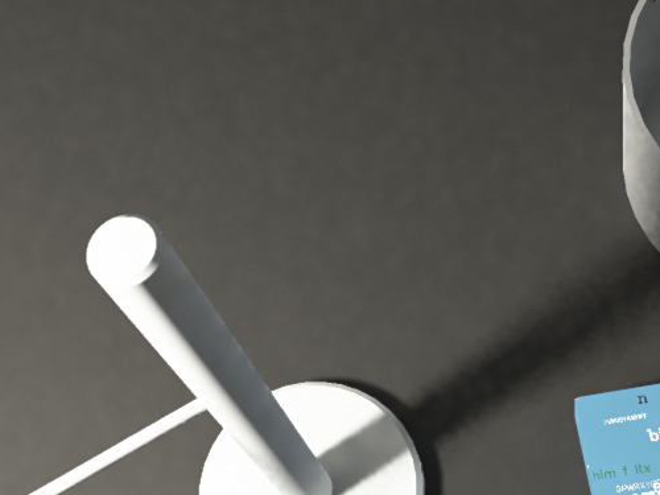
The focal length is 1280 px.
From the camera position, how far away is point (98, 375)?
26.30 inches

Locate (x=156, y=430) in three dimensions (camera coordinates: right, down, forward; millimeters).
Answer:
(-62, 66, 463)

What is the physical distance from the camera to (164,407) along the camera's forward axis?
25.75 inches

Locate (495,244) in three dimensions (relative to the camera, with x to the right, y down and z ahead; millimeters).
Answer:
(85, -1, 659)

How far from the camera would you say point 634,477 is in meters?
0.57

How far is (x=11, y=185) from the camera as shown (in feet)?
2.38

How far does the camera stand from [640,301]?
63.3 centimetres

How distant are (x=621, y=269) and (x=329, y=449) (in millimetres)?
171

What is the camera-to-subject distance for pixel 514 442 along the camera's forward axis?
0.61 meters

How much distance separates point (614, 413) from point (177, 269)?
277 millimetres

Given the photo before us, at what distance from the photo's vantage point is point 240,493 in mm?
614

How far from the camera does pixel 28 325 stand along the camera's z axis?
688 millimetres

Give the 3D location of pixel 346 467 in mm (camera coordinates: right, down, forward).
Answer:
(8, 104, 610)

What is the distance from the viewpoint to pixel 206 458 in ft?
2.10
